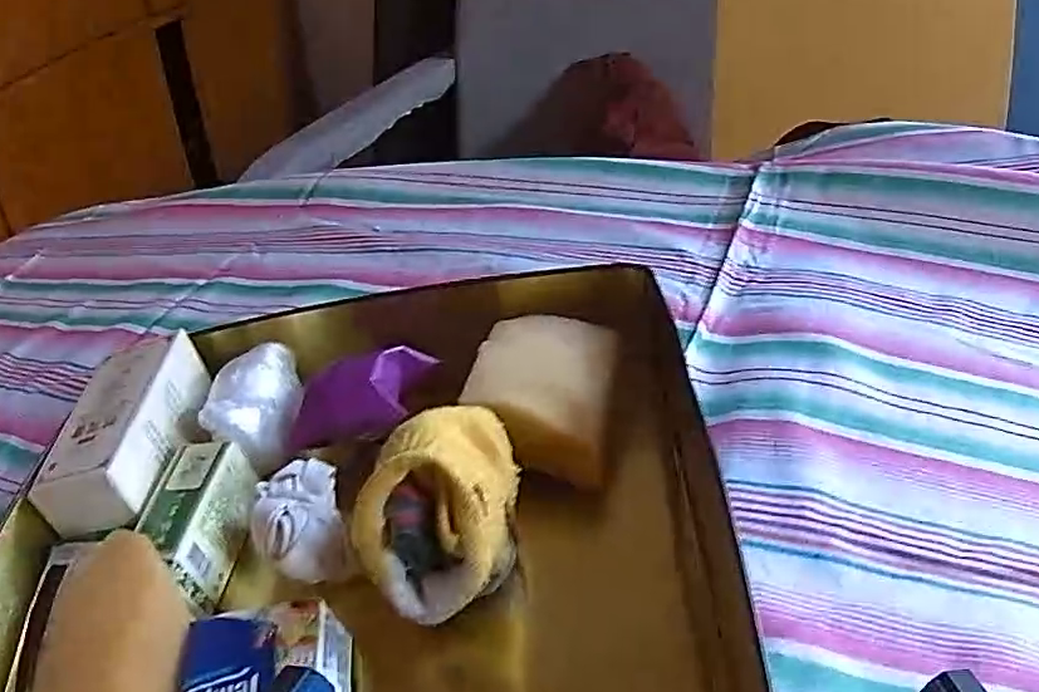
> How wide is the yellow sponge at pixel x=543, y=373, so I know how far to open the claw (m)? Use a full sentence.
Measured across, the yellow sponge at pixel x=543, y=373 comes to 0.055 m.
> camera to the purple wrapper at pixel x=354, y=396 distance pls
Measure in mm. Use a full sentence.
Looking through the camera, the purple wrapper at pixel x=354, y=396 is about 292 mm away.
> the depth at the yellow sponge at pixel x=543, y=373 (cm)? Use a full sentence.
The yellow sponge at pixel x=543, y=373 appears at a camera distance of 28.6 cm.
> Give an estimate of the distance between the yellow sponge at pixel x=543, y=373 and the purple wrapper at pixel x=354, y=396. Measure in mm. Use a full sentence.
Measured point to point, the yellow sponge at pixel x=543, y=373 and the purple wrapper at pixel x=354, y=396 are 77 mm apart.
